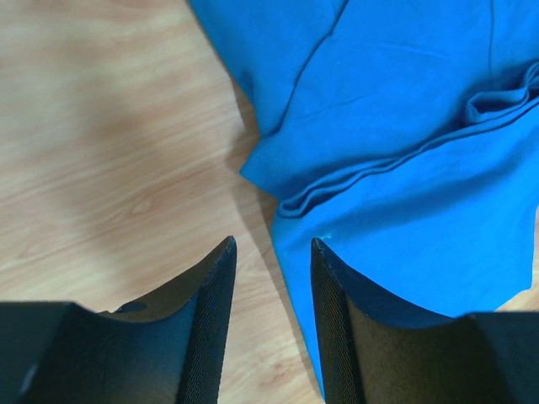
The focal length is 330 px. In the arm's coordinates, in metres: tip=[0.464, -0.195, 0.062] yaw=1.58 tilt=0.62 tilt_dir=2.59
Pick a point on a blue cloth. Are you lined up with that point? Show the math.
Blue cloth: pixel (396, 153)
Spot straight below the gripper: (243, 213)
Error right in the image ≈ 0.095 m
Error up in the image ≈ 0.031 m
Image right, in the arm's axes = (cos(yaw), sin(yaw)) = (cos(1.58), sin(1.58)) = (-0.009, 1.000)
Image up, in the arm's axes = (-sin(yaw), cos(yaw)) = (-1.000, -0.009)
Move = error right × image right + error up × image up = 0.095 × (-0.009, 1.000) + 0.031 × (-1.000, -0.009) = (-0.032, 0.095) m
New position = tip + move = (0.464, -0.195) + (-0.032, 0.095) = (0.432, -0.100) m
Distance to move = √((-0.032)² + 0.095²) = 0.100 m
Lined up (within 0.02 m)? 0.100 ≥ 0.02, so no
